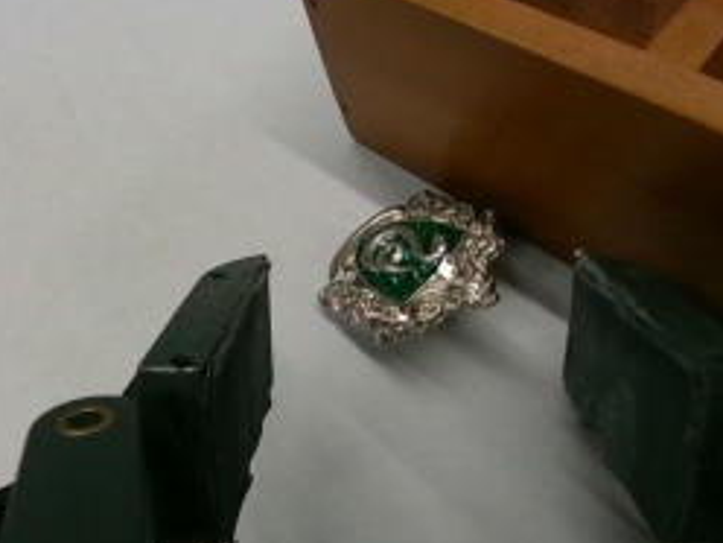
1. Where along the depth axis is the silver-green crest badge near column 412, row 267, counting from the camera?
About 0.117 m
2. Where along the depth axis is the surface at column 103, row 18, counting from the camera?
About 0.197 m
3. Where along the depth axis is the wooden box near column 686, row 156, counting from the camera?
About 0.079 m
